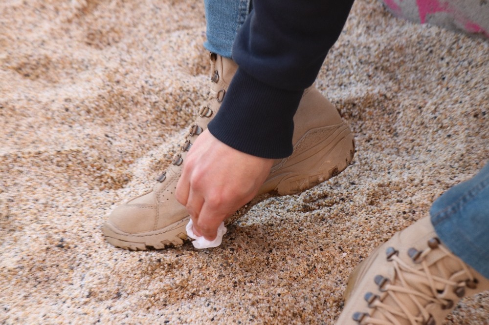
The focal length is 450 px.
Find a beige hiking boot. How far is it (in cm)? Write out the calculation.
Pixel: (283, 177)
Edges: (103, 230), (340, 118)
Size in pixels = sqrt((340 - 103)^2 + (230 - 118)^2) = 262 px
Real size: about 31.7 cm
Distance = focal length * real size / size in pixels = 450 * 31.7 / 262 = 54.4 cm
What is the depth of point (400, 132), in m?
0.682
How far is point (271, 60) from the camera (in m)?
0.397
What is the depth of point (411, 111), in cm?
69.1
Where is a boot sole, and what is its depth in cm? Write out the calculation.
Pixel: (281, 188)
Edges: (117, 246), (353, 149)
Size in pixels = sqrt((353 - 117)^2 + (246 - 149)^2) = 255 px
Real size: about 31.6 cm
Distance = focal length * real size / size in pixels = 450 * 31.6 / 255 = 55.8 cm
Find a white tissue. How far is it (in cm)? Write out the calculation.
Pixel: (202, 240)
Edges: (187, 235), (222, 237)
Size in pixels = sqrt((222 - 187)^2 + (237 - 235)^2) = 35 px
Real size: about 4.1 cm
Distance = focal length * real size / size in pixels = 450 * 4.1 / 35 = 52.7 cm
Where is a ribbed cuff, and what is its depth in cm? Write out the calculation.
Pixel: (256, 118)
Edges: (224, 99), (291, 137)
Size in pixels = sqrt((291 - 224)^2 + (137 - 99)^2) = 77 px
Real size: about 7.2 cm
Distance = focal length * real size / size in pixels = 450 * 7.2 / 77 = 42.1 cm
